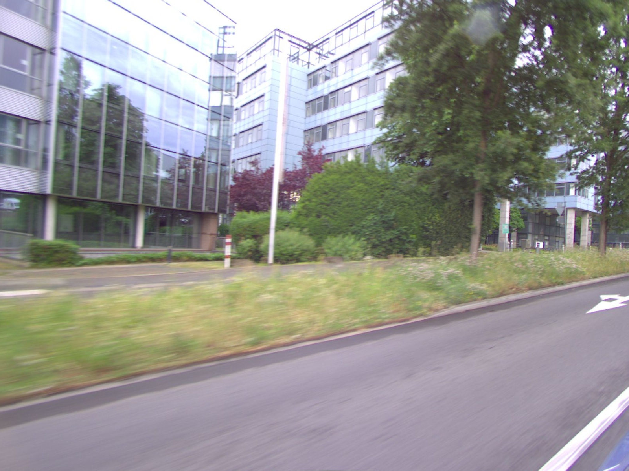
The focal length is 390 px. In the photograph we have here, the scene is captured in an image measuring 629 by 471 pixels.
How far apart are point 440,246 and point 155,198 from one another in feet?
58.5

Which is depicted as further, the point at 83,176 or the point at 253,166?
the point at 253,166

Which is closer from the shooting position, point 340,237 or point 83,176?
point 340,237

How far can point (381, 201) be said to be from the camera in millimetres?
17789

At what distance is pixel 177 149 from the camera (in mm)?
26490

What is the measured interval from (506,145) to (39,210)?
23204mm

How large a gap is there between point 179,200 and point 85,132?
656 centimetres

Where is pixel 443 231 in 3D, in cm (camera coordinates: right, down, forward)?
(663, -18, 1970)

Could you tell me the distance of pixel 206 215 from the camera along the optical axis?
30435mm

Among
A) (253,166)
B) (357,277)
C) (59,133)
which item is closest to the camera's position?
(357,277)

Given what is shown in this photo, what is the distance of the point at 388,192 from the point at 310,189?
382 centimetres

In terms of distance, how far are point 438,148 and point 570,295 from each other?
5.67 metres

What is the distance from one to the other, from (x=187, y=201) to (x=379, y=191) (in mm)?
15183

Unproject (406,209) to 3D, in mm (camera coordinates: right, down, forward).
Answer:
(4354, -1213, 18213)

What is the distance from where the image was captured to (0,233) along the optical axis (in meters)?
20.0

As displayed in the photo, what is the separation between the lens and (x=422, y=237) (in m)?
19.0

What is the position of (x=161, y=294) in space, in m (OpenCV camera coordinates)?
(-2.60, 0.96, 6.78)

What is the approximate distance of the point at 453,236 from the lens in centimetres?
2042

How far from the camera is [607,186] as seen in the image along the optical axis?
17.6m

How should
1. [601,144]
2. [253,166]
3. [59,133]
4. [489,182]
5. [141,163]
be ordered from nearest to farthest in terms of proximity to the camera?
[489,182], [601,144], [59,133], [141,163], [253,166]

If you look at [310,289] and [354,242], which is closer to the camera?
[310,289]

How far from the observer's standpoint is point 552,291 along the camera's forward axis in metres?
10.1

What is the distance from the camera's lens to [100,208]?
24210mm
